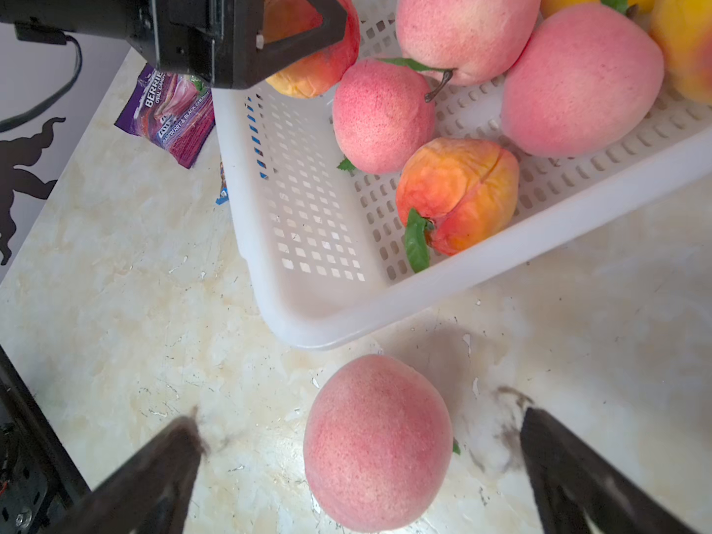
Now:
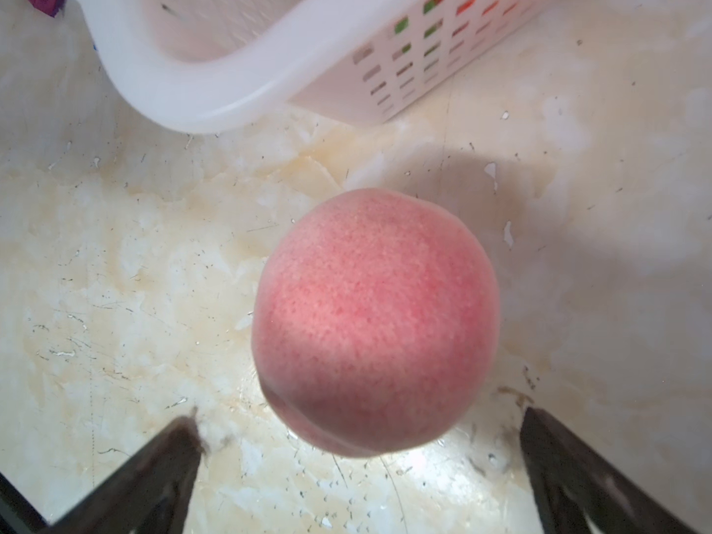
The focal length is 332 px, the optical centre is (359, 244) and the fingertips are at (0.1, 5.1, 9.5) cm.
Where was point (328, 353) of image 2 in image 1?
[346, 466]
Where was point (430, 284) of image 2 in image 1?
[401, 435]
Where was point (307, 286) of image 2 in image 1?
[339, 426]
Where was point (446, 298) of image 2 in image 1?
[409, 445]
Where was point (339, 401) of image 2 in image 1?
[349, 494]
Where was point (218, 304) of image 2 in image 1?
[275, 398]
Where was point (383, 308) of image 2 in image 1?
[375, 446]
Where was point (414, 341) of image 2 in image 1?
[389, 467]
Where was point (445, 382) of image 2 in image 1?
[405, 493]
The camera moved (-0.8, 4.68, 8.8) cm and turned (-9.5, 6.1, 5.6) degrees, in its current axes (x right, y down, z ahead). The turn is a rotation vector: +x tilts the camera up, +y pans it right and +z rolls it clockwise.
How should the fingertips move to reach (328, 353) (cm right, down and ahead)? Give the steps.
Match in image 1: (346, 466)
Lens distortion: small, but non-square pixels can throw off triangulation
Depth by eye ≈ 8.1 cm
Right of the camera ≈ -0.8 cm
Down from the camera ≈ 2.5 cm
From the fingertips = (right, down, depth) - fingertips = (-0.8, 2.5, 8.1) - (0.1, 5.1, 9.5) = (-0.9, -2.6, -1.4) cm
Between the fingers? no
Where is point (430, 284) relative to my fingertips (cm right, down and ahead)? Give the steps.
Match in image 1: (401, 435)
Lens distortion: small, but non-square pixels can throw off triangulation
Depth by eye ≈ 8.3 cm
Right of the camera = (x - centre x) · depth / focal length = (430 - 359) · 8.3 / 332 = 1.8 cm
Down from the camera = (y - centre y) · depth / focal length = (284 - 244) · 8.3 / 332 = 1.0 cm
From the fingertips = (right, down, depth) - fingertips = (1.8, 1.0, 8.3) - (0.1, 5.1, 9.5) = (1.7, -4.1, -1.2) cm
Between the fingers? no
